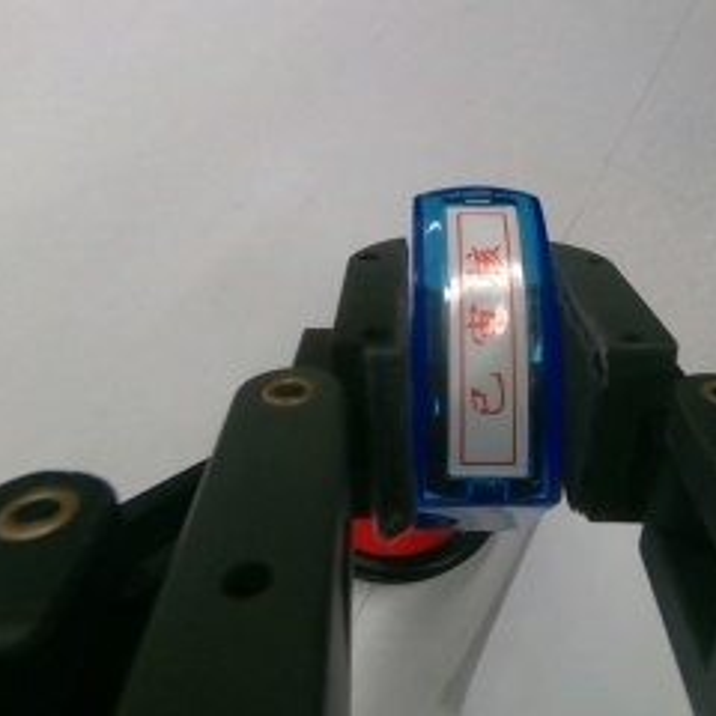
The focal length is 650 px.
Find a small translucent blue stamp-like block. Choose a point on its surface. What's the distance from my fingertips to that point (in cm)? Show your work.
Where the fingertips would meet: pixel (458, 330), depth: about 10.8 cm
Small translucent blue stamp-like block: pixel (484, 284), depth: about 10.2 cm
Forward = object depth - fingertip depth = 10.2 - 10.8 = -0.6 cm
Right of the fingertips: about 0.4 cm
Down from the fingertips: about -0.7 cm
Distance = sqrt(forward^2 + right^2 + down^2) = sqrt((-0.6)^2 + 0.4^2 + (-0.7)^2) = 1.0 cm
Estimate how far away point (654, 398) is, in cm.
8.5
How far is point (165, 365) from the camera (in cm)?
19.8
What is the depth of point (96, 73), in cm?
24.2
